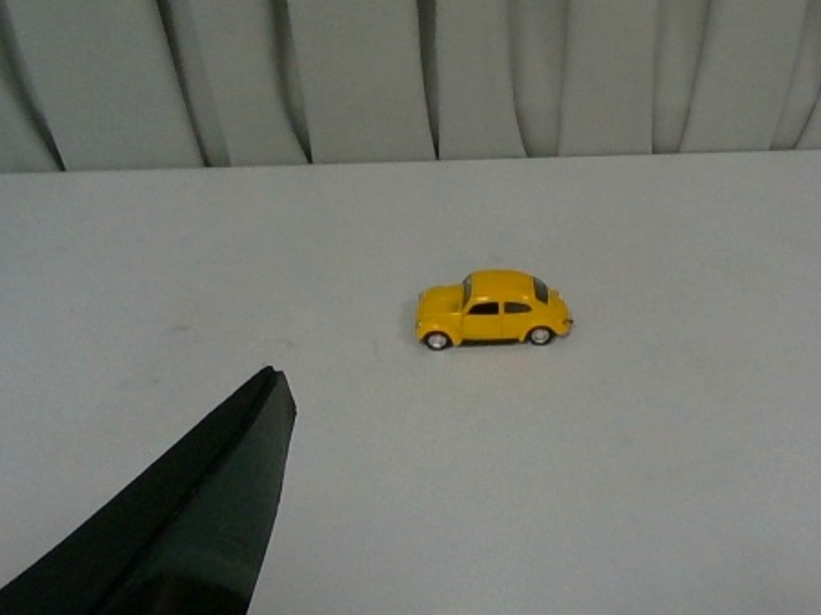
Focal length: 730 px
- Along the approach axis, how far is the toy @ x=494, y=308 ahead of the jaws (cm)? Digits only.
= 29.9
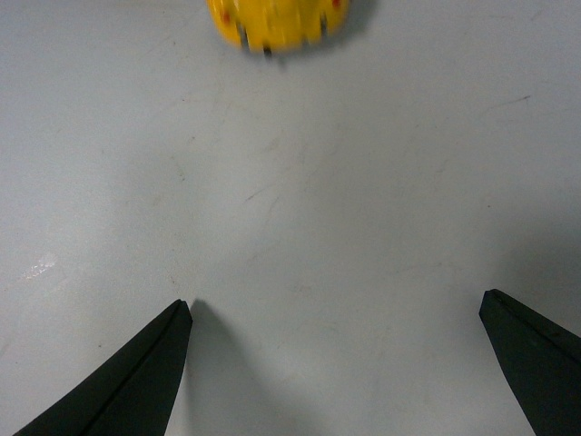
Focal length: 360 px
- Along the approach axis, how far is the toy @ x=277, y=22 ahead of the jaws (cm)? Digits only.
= 4.7
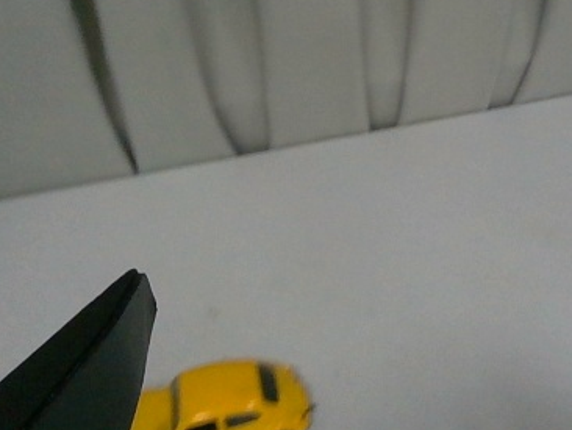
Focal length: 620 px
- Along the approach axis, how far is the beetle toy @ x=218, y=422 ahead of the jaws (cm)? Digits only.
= 13.0
